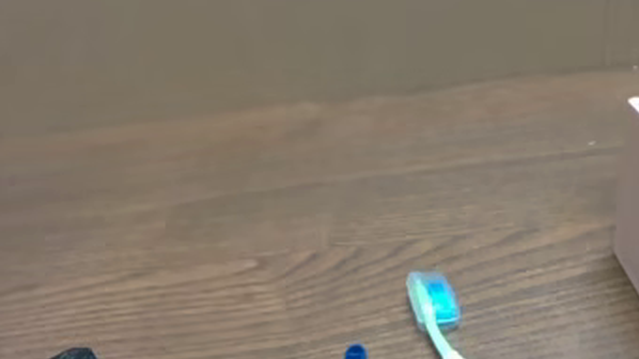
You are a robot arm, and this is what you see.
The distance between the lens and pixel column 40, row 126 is 648 mm.
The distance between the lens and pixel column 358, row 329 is 338 mm.
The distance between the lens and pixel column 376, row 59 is 590 mm.
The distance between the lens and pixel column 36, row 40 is 600 mm.
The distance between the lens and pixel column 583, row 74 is 576 mm.
